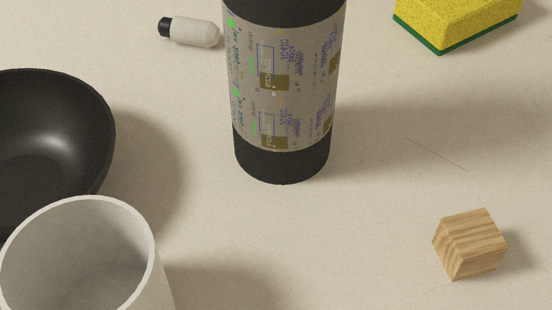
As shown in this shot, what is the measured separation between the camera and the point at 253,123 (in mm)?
396

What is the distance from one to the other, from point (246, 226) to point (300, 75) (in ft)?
0.408

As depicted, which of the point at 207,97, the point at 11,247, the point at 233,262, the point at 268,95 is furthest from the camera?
the point at 207,97

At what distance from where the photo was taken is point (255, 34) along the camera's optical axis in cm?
33.3

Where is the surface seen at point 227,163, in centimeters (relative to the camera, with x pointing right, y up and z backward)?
(-3.8, -0.7, -45.5)

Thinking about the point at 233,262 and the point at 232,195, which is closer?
the point at 233,262

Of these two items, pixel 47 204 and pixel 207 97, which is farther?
pixel 207 97

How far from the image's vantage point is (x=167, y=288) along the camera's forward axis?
350 millimetres

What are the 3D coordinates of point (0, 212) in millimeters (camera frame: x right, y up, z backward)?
(-199, -42, -422)

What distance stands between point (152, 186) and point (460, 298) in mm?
233

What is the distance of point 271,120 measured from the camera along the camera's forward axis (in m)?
0.386

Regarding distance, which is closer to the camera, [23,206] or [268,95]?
[268,95]

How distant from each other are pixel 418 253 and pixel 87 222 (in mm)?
221

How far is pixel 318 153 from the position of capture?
43.0cm

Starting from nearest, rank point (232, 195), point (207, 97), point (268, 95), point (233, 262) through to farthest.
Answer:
point (268, 95)
point (233, 262)
point (232, 195)
point (207, 97)

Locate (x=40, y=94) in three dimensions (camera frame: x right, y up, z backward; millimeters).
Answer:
(-184, 47, -456)

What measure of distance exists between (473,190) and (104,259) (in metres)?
0.270

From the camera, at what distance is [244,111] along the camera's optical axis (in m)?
0.392

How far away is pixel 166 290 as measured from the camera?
1.118 ft

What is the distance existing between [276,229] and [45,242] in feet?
0.510

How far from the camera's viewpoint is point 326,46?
347mm

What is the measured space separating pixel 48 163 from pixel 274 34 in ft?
0.739

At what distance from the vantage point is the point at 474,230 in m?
0.381
